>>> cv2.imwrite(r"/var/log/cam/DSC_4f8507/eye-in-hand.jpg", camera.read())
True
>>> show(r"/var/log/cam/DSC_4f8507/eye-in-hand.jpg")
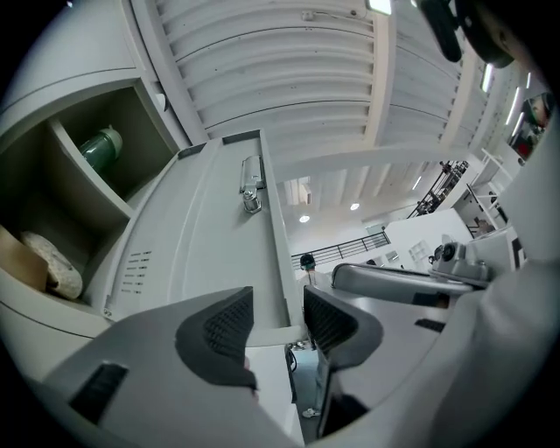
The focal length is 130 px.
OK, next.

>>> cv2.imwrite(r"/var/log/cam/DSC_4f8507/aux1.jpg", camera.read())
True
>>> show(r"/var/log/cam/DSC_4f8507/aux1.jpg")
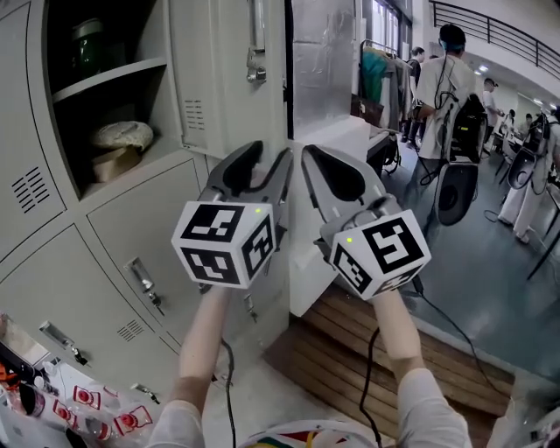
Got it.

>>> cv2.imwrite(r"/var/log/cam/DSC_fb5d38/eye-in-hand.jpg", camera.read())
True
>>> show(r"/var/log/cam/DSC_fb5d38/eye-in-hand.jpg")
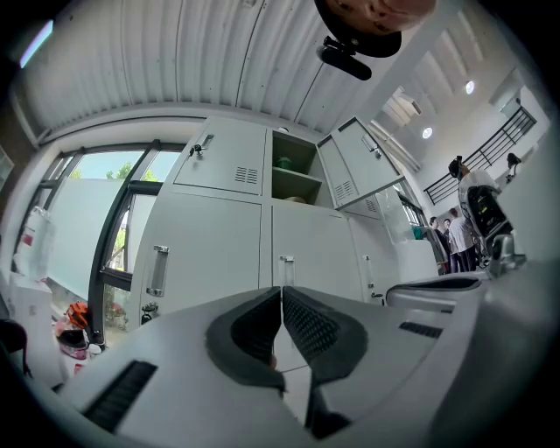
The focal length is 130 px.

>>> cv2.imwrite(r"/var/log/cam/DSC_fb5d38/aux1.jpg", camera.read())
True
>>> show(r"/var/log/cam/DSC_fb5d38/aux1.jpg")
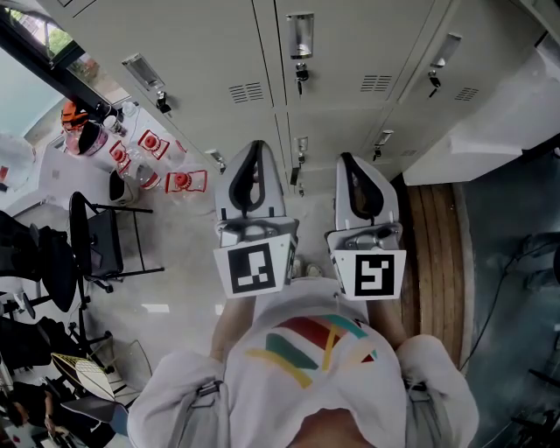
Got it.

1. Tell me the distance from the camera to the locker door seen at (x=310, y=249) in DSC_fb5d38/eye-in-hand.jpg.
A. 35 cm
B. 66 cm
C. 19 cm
A.
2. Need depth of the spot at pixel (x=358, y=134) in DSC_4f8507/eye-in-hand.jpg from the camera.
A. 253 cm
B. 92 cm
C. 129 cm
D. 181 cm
C.
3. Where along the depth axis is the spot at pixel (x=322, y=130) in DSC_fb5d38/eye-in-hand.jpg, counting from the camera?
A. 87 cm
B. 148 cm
B.
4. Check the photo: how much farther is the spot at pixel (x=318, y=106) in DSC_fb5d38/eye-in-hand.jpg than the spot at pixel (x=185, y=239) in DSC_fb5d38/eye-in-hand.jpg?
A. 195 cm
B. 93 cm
B.
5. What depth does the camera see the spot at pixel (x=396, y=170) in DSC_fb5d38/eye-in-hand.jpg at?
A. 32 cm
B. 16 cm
A.
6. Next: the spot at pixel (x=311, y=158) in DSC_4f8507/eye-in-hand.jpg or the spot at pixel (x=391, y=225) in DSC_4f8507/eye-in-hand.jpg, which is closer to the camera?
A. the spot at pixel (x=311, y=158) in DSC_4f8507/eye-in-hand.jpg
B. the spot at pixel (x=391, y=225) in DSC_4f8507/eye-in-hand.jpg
A.
